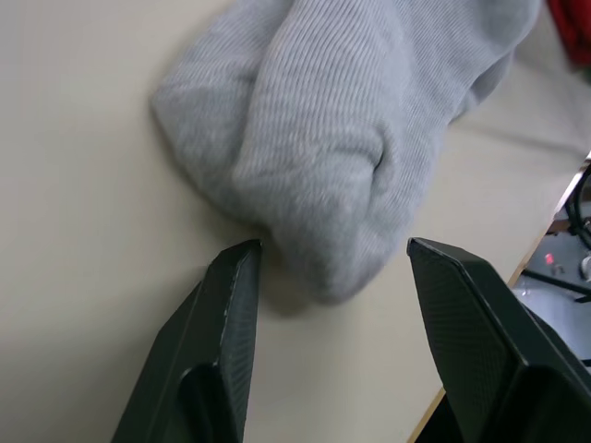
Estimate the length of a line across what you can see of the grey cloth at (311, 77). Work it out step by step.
Actual size ~ 7.4 cm
Edge pixels: (217, 20), (438, 154)
Size in pixels = sqrt((438 - 217)**2 + (154 - 20)**2) = 258 px
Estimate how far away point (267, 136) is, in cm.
7.6
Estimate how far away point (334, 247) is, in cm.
8.0
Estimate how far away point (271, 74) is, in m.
0.077
